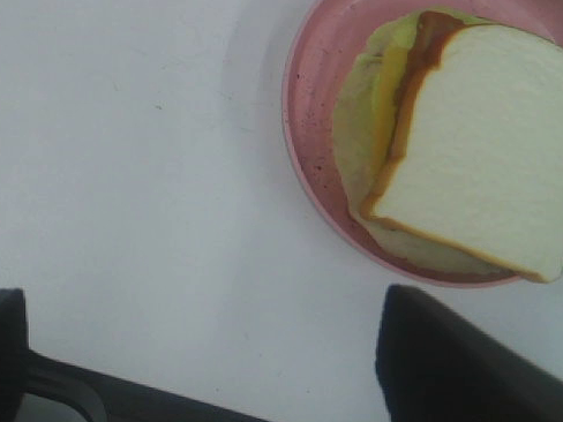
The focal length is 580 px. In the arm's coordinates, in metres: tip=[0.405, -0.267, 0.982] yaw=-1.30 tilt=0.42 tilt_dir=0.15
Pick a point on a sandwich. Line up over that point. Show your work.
Sandwich: at (464, 156)
Spot straight below the gripper: (173, 251)
Gap right in the picture ≈ 0.158 m
Gap up in the picture ≈ 0.057 m
Picture right, in the arm's axes = (cos(yaw), sin(yaw)) = (cos(-1.30), sin(-1.30)) = (0.267, -0.964)
Picture up, in the arm's axes = (-sin(yaw), cos(yaw)) = (0.964, 0.267)
Move = gap right × picture right + gap up × picture up = 0.158 × (0.267, -0.964) + 0.057 × (0.964, 0.267) = (0.097, -0.137) m
Goal = tip + move = (0.405, -0.267) + (0.097, -0.137) = (0.502, -0.404) m
Length of the move = √(0.097² + (-0.137)²) = 0.168 m
Already lined up (within 0.02 m)? 0.168 ≥ 0.02, so no
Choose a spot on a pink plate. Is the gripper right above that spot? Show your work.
Pink plate: at (320, 53)
Spot straight below the gripper: (173, 251)
Gap right in the picture ≈ 0.092 m
Gap up in the picture ≈ 0.126 m
Picture right, in the arm's axes = (cos(yaw), sin(yaw)) = (cos(-1.30), sin(-1.30)) = (0.267, -0.964)
Picture up, in the arm's axes = (-sin(yaw), cos(yaw)) = (0.964, 0.267)
Move = gap right × picture right + gap up × picture up = 0.092 × (0.267, -0.964) + 0.126 × (0.964, 0.267) = (0.146, -0.055) m
Goal = tip + move = (0.405, -0.267) + (0.146, -0.055) = (0.551, -0.322) m
Length of the move = √(0.146² + (-0.055)²) = 0.156 m
Lined up (within 0.02 m)? 0.156 ≥ 0.02, so no
